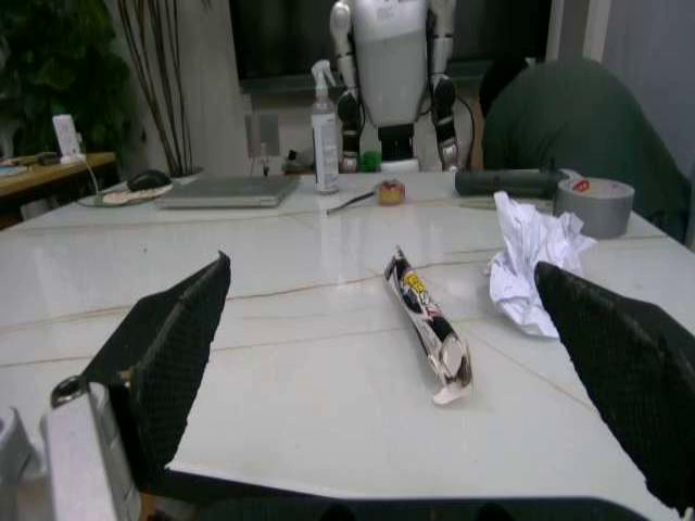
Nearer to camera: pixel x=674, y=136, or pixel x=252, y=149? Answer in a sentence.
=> The nearer to the camera, of pixel x=674, y=136 and pixel x=252, y=149, is pixel x=674, y=136.
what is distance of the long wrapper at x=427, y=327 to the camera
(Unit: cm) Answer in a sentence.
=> The camera depth at the long wrapper at x=427, y=327 is 34.1 cm.
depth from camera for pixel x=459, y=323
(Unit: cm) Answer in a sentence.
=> The depth of pixel x=459, y=323 is 38.9 cm.
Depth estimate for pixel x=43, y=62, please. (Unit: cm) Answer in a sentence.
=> The camera depth at pixel x=43, y=62 is 225.6 cm.
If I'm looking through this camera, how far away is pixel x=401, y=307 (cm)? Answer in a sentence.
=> Measured from the camera, pixel x=401, y=307 is 42.5 cm away.
